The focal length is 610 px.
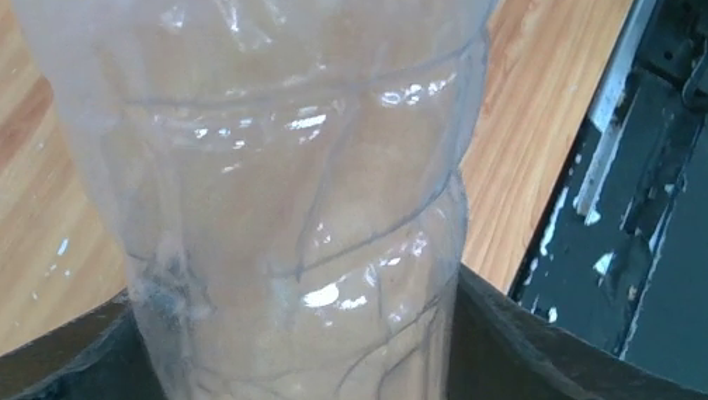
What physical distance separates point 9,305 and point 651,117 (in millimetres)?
371

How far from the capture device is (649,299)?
34.2 cm

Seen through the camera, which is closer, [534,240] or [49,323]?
[49,323]

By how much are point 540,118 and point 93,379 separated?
0.322 metres

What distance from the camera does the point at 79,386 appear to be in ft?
0.254

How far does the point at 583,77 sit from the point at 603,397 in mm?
334

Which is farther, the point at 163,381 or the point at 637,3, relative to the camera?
the point at 637,3

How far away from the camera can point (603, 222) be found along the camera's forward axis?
351mm

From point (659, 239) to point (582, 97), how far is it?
93 millimetres

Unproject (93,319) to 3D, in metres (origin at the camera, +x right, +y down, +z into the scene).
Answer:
(-0.044, 0.020, 0.100)

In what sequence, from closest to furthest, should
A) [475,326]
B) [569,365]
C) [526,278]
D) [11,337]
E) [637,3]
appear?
[569,365]
[475,326]
[11,337]
[526,278]
[637,3]

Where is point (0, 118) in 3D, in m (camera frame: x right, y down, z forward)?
(-0.181, -0.042, 0.299)

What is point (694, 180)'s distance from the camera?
0.366m

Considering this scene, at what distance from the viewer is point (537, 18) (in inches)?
14.88

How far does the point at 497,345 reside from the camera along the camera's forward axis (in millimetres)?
100

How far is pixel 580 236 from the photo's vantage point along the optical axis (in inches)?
13.66

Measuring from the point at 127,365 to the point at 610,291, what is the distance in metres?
0.303

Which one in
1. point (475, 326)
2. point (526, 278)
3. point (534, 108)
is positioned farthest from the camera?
point (534, 108)

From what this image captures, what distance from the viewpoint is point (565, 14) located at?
1.256 ft

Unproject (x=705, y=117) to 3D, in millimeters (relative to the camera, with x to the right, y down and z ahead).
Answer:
(213, -50, 379)

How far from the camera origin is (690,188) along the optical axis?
0.364 m

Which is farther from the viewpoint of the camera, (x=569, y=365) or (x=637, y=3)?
(x=637, y=3)
